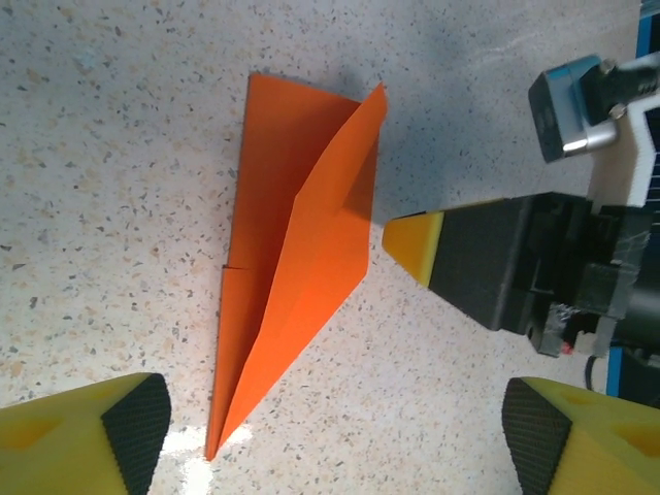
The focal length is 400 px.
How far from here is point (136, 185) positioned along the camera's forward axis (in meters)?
0.17

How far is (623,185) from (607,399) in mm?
130

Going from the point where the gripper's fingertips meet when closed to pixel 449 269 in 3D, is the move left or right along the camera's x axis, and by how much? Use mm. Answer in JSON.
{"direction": "right", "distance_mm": 52}

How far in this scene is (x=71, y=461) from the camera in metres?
0.06

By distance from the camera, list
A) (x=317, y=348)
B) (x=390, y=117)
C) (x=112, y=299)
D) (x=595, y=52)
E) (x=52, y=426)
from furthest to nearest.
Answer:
(x=595, y=52) > (x=390, y=117) > (x=317, y=348) > (x=112, y=299) > (x=52, y=426)

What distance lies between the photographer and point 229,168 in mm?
196

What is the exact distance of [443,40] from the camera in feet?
0.97

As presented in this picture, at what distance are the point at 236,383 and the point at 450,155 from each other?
8.77 inches

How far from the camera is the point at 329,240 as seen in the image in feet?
0.77

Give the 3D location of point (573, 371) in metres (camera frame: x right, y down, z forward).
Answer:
(0.291, 0.149, 0.474)

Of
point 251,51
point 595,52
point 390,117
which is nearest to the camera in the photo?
point 251,51

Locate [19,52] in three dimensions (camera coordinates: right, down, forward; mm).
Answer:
(-112, -70, 144)

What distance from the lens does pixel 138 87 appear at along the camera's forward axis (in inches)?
6.65

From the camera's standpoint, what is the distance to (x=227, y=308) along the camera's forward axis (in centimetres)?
19.5

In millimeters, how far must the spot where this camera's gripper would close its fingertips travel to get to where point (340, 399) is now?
164

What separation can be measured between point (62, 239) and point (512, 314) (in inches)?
7.35

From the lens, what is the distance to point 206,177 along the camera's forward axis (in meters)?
0.19

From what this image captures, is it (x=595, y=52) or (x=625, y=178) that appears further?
(x=595, y=52)

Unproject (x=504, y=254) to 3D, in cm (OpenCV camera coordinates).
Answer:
(7.4, 0.3, 16.9)

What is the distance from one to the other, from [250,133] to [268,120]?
0.045 feet

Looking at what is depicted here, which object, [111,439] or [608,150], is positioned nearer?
[111,439]

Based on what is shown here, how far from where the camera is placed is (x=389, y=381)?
271mm

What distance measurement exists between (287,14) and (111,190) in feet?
0.43

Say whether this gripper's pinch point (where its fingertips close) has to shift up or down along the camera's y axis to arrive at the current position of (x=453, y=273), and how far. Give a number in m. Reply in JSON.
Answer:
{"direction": "up", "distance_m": 0.022}

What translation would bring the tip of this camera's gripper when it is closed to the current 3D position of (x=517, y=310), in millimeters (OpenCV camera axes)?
(80, -6, 80)

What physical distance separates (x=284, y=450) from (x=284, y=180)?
0.483 feet

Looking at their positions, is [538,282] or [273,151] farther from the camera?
[273,151]
